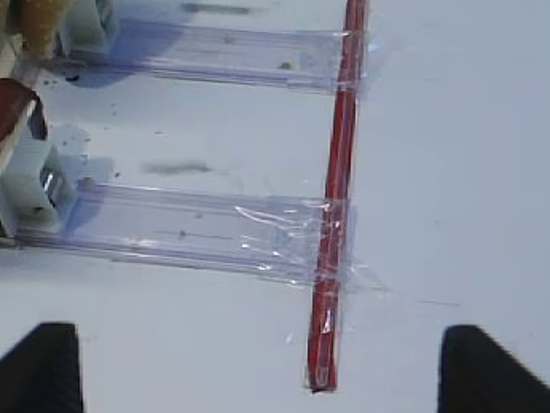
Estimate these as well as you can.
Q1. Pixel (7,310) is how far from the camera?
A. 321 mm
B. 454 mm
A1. A. 321 mm

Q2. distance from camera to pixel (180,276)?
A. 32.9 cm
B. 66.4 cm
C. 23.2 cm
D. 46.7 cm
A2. A. 32.9 cm

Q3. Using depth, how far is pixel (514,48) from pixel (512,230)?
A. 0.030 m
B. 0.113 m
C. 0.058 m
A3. B. 0.113 m

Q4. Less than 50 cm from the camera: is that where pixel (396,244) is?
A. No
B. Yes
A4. B. Yes

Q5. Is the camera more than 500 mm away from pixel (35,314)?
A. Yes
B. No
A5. B. No

